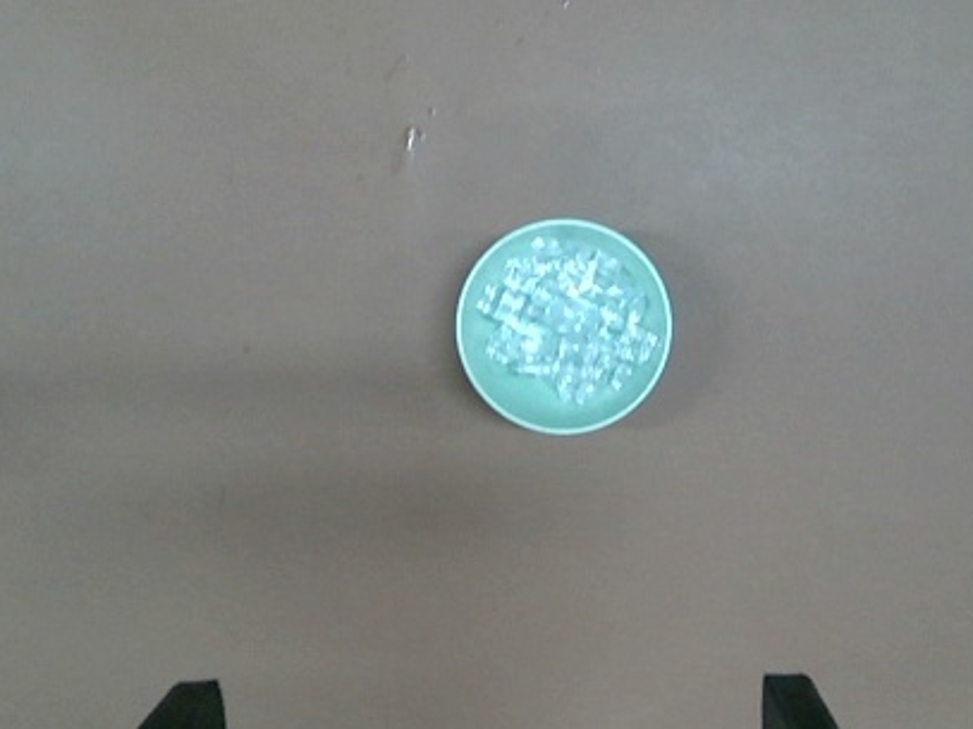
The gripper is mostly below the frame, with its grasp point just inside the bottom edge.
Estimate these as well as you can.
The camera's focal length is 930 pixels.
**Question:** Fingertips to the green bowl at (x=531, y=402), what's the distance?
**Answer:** It measures 0.446 m.

